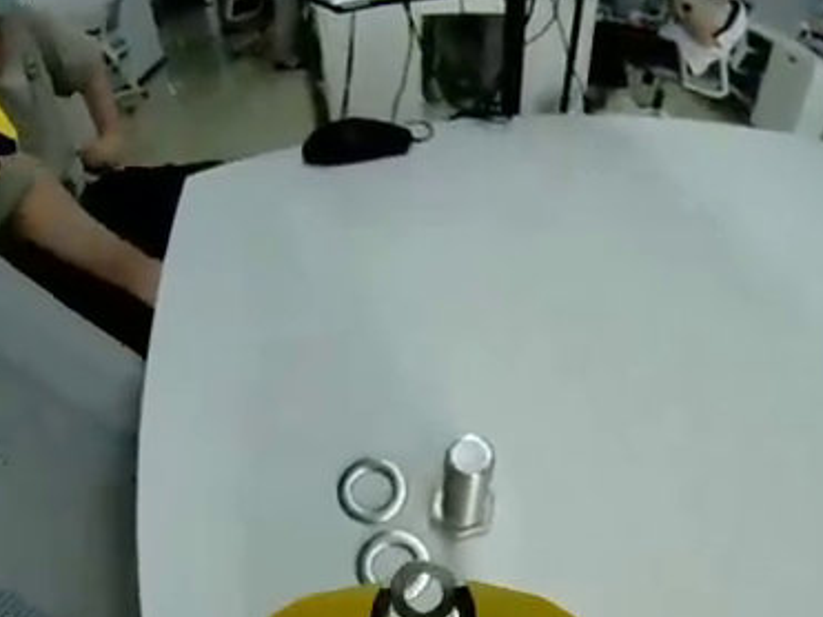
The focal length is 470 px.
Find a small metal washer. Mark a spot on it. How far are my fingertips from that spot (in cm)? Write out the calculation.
Where the fingertips would meet: pixel (442, 572), depth ≈ 12.8 cm
Small metal washer: pixel (369, 467), depth ≈ 24.3 cm
Ahead = object depth - fingertip depth = 24.3 - 12.8 = 11.5 cm
Right of the fingertips ≈ -2.9 cm
Down from the fingertips ≈ -1.0 cm
Total distance = √(ahead² + right² + down²) = √(11.5² + (-2.9)² + (-1.0)²) = 11.9 cm
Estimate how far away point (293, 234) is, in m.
0.366
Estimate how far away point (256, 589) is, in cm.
20.6
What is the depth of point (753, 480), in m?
0.219
